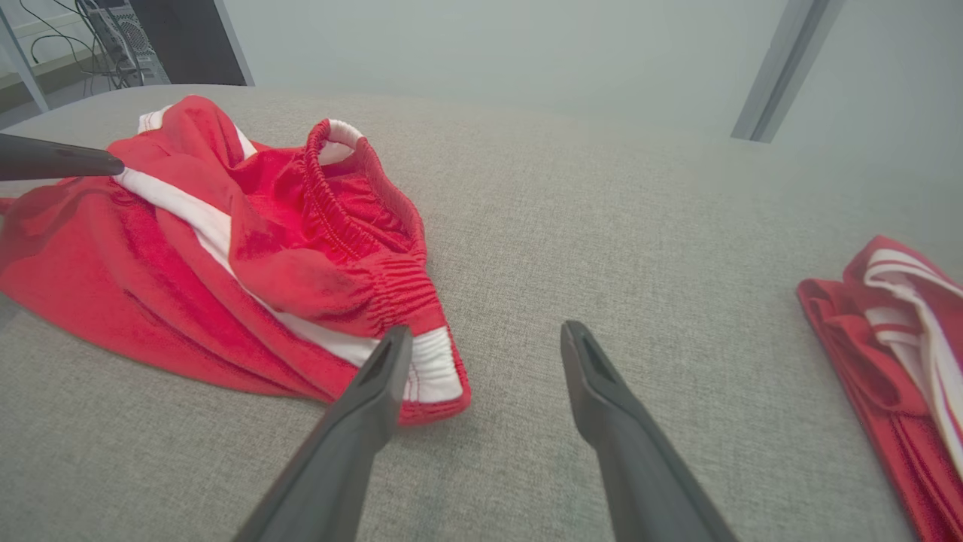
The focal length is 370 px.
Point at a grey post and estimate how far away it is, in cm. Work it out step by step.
Position in the image: (782, 60)
Edges: (764, 56), (805, 77)
Size in pixels = sqrt((805 - 764)^2 + (77 - 56)^2) = 46 px
Actual size: about 6.6 cm
Distance from the camera = focal length * actual size / size in pixels = 370 * 6.6 / 46 = 53.1 cm
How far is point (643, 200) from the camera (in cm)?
24.2
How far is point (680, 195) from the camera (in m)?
0.25
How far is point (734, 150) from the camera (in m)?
0.30
